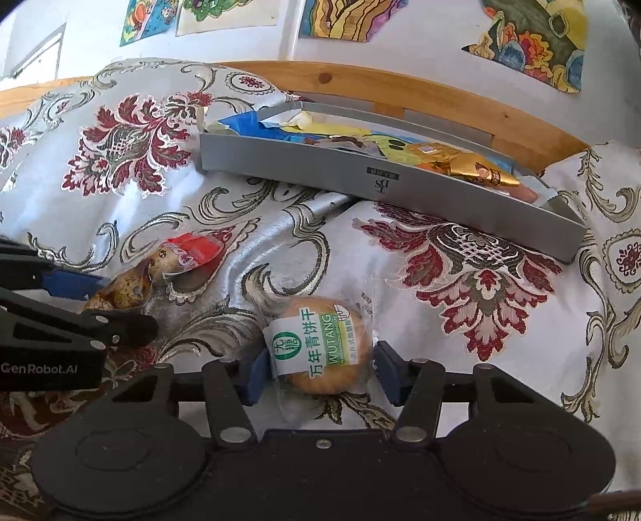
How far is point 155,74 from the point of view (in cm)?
28.7

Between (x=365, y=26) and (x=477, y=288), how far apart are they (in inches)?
19.46

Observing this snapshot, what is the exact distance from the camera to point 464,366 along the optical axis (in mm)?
142

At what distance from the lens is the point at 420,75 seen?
0.403m

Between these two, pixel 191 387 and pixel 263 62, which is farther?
pixel 263 62

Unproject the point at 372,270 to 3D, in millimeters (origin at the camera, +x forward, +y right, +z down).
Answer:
(178, 29, -3)

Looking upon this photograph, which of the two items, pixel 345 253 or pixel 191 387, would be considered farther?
pixel 345 253

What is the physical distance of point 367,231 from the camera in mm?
195

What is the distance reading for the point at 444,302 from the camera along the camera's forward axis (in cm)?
16.4

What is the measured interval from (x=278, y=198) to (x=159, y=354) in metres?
0.159

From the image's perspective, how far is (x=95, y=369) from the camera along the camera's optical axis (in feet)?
0.278

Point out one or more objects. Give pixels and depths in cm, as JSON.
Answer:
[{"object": "wrapped biscuit", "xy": [324, 351], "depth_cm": 13.1}, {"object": "wooden board", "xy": [381, 86], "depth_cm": 37.9}]

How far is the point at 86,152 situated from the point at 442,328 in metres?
0.346

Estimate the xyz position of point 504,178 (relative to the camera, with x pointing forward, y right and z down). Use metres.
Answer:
(0.199, 0.144, -0.078)

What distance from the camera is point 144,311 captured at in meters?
0.153

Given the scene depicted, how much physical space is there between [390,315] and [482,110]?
38.0 cm

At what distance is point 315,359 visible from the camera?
0.129m

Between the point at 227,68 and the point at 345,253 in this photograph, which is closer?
the point at 345,253
